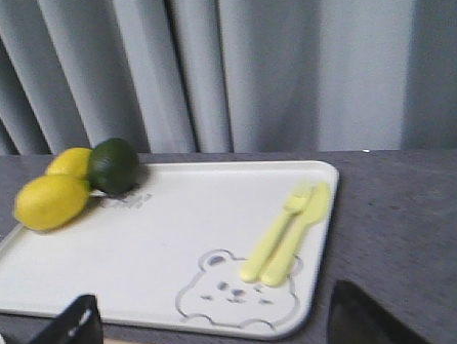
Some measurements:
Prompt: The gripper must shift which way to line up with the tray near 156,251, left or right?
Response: Going by the photo, left.

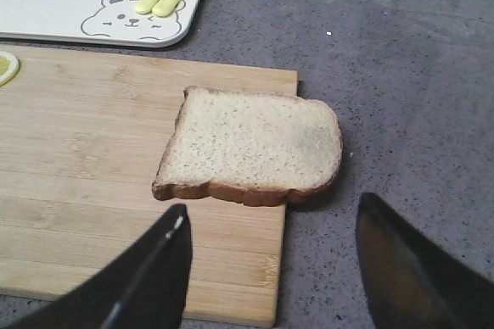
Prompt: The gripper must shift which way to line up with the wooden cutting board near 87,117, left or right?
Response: Going by the photo, left.

